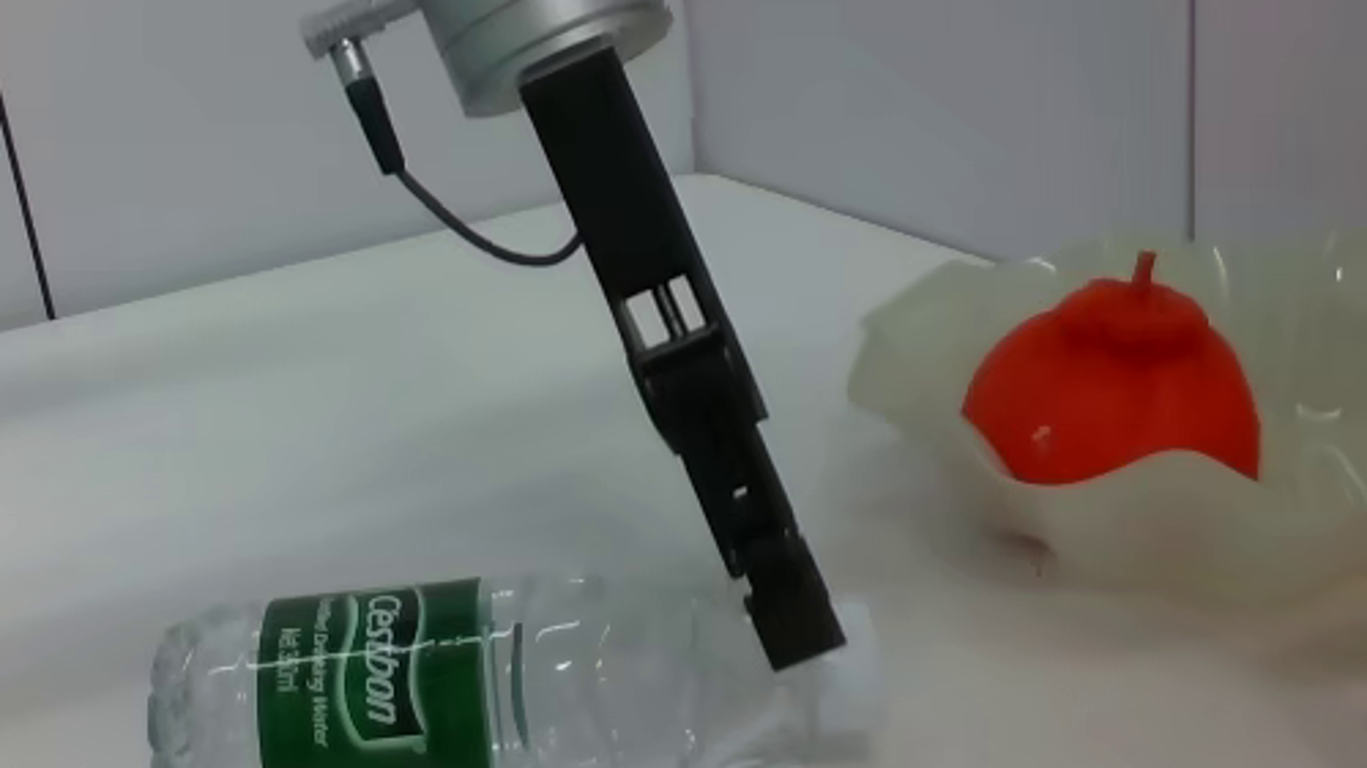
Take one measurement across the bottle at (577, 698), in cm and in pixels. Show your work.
Real span ≈ 17.7 cm
Opposite edges: (149, 737), (876, 671)
Span in pixels = sqrt((876 - 149)^2 + (737 - 671)^2) = 730 px
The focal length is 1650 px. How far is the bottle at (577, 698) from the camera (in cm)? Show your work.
Distance = focal length * real span / span in pixels = 1650 * 17.7 / 730 = 40.0 cm
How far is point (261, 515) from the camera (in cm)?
62.5
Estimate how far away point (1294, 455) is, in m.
0.553
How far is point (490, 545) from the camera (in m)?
0.574
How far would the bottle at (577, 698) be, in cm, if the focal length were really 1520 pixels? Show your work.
Distance = focal length * real span / span in pixels = 1520 * 17.7 / 730 = 36.9 cm
